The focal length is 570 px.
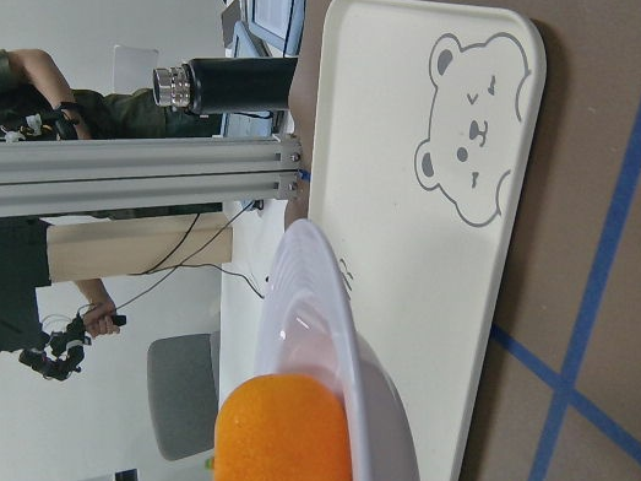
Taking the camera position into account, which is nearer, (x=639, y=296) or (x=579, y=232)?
(x=639, y=296)

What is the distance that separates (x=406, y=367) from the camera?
1.382ft

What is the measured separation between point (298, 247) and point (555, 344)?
0.15m

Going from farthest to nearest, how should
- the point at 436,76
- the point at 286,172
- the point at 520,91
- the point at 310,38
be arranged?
1. the point at 286,172
2. the point at 310,38
3. the point at 436,76
4. the point at 520,91

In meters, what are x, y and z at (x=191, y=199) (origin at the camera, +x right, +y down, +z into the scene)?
(-0.128, -0.041, 0.561)

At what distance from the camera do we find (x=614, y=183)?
25.2cm

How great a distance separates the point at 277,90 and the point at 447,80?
1.011ft

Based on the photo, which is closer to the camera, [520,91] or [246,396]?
[246,396]

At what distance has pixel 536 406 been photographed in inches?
12.07

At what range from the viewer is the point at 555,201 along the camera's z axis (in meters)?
0.28

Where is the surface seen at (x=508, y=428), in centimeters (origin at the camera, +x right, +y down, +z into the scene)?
(10.7, 10.7, 32.7)

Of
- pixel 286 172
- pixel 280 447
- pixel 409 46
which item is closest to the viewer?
pixel 280 447

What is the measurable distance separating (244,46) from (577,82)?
0.73m

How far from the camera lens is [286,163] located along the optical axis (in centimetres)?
58.6

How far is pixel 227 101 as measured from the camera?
0.61 m

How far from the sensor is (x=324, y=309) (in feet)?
0.64

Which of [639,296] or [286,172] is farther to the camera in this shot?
[286,172]

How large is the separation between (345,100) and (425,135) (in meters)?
0.12

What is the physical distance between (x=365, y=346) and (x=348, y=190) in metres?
0.31

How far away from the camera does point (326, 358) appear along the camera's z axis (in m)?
0.21

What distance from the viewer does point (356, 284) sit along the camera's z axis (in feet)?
1.60

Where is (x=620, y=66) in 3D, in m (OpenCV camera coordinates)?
(0.130, -0.075, 0.245)

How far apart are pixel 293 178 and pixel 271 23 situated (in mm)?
311
